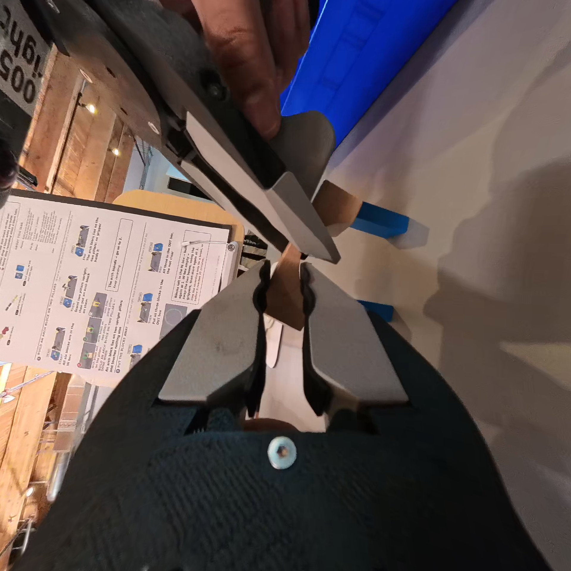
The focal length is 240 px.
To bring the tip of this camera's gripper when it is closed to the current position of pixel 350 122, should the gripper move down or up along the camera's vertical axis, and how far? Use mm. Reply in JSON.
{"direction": "up", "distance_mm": 209}

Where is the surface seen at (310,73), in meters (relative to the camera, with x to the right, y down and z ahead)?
(0.027, -0.231, 0.261)

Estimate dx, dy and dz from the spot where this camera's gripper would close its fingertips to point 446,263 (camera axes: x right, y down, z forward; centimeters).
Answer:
(11.4, -0.1, 1.7)

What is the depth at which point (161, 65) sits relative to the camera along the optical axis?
0.256 ft

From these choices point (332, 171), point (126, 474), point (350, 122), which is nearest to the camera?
point (126, 474)

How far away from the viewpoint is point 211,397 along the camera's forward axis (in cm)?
6.4

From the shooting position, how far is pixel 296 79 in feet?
0.880

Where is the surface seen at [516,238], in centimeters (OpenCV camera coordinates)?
(12.7, -2.6, 13.2)

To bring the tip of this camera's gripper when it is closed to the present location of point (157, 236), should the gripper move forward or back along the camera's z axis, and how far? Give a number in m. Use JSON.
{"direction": "forward", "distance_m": 0.267}

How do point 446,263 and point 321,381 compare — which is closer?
point 321,381

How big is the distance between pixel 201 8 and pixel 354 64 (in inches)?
9.25

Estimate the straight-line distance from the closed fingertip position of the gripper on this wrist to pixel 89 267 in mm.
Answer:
424

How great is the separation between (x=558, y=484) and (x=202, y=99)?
0.207 meters

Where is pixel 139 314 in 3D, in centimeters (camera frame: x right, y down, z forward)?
(-25.0, 5.0, 40.9)

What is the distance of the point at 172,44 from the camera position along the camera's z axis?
75 mm

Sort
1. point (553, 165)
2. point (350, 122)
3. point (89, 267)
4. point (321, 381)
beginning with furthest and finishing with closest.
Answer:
point (89, 267) → point (350, 122) → point (553, 165) → point (321, 381)

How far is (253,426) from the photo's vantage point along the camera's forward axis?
161 mm

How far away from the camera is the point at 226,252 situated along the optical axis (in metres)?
0.407

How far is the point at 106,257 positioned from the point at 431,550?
20.03 inches

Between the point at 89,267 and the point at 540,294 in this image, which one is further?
the point at 89,267

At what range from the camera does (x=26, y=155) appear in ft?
10.772

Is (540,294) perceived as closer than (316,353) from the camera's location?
No

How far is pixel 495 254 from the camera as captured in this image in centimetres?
14.0

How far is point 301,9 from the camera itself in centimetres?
11.6

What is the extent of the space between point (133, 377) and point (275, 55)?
6.11 inches

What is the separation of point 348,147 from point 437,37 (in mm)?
135
